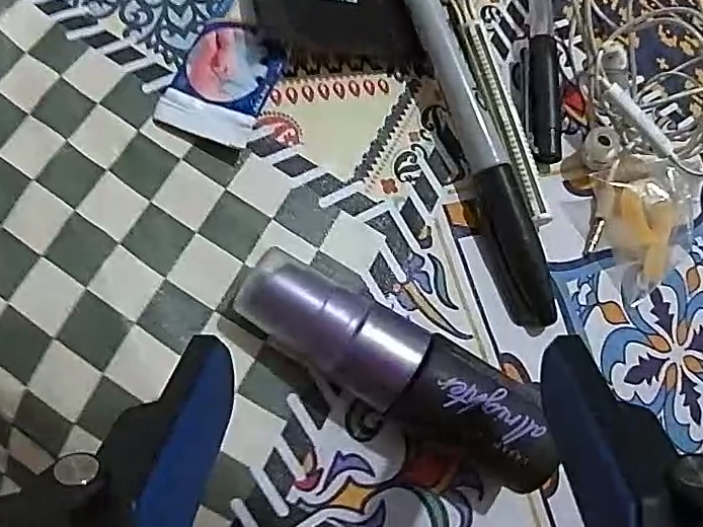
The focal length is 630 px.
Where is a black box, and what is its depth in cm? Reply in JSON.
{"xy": [336, 16], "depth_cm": 18.3}
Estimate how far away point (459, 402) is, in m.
0.137
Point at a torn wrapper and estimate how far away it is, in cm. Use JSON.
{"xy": [223, 81], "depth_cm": 16.7}
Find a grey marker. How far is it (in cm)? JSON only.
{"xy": [471, 138], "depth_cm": 18.2}
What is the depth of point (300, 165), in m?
0.171
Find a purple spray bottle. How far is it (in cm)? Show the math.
Pixel: (389, 360)
Edge pixels: (380, 409), (426, 329)
Apparent span = √((426 - 380)² + (409 - 329)²) = 92 px
Physical span ≈ 2.2 cm
Depth = focal length × physical span / apparent span = 630 × 2.2 / 92 = 15.1 cm
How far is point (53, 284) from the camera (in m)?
0.135
